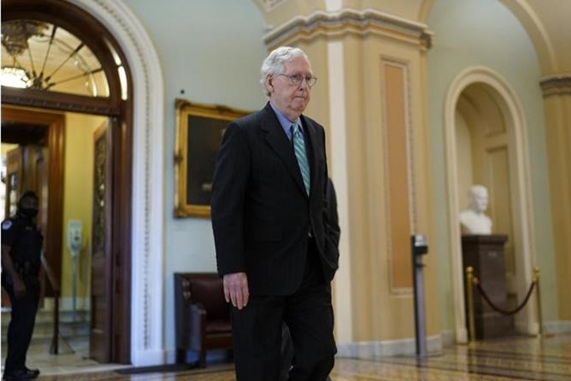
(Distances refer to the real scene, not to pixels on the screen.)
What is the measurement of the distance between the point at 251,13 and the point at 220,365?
400 centimetres

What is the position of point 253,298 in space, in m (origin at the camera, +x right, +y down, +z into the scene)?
(-0.12, 0.40, 2.43)

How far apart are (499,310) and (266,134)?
6523 millimetres

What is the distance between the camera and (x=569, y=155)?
387 inches

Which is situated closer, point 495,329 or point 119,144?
point 119,144

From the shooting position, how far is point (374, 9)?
7228 mm

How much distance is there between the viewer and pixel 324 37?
23.8 feet

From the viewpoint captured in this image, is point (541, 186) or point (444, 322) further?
point (541, 186)

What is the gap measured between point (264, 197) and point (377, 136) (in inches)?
189

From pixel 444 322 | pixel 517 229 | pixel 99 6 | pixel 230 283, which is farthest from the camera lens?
pixel 517 229

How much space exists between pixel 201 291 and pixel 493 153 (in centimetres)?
546

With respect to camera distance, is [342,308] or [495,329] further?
[495,329]

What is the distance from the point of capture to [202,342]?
623cm

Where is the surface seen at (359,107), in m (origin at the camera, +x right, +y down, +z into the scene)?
(0.80, -0.90, 7.19)

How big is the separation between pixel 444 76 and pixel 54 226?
6017 millimetres

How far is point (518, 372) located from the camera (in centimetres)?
553

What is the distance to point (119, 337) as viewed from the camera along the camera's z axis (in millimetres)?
6594

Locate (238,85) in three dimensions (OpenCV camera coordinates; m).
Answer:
(-0.53, -1.19, 7.55)

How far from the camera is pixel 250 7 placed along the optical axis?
7781mm

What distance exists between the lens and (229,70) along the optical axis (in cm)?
749

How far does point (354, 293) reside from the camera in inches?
273

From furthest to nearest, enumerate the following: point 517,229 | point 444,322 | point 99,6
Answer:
1. point 517,229
2. point 444,322
3. point 99,6

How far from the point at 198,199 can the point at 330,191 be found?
4124 millimetres
